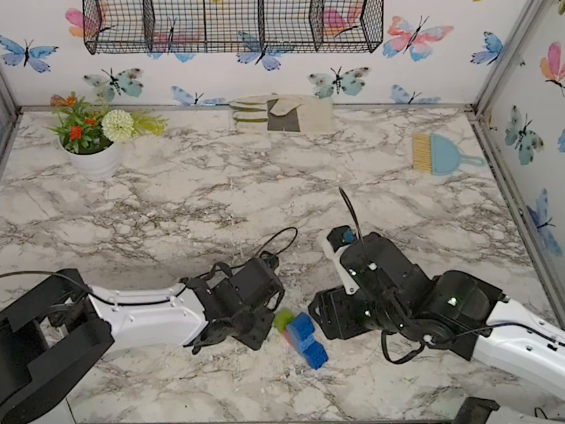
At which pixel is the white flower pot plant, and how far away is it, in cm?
(90, 135), 98.7 cm
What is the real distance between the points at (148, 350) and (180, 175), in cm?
38.6
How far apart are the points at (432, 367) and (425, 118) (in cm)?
60.6
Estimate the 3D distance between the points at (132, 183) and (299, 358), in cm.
50.1
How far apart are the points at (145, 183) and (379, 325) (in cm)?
61.1
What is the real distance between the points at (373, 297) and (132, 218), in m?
0.569
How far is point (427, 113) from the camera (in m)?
1.236
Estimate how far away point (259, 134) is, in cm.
118.7
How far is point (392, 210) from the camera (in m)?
1.051
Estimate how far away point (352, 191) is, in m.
1.073
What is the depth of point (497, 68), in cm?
116.6
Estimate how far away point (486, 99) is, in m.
1.230
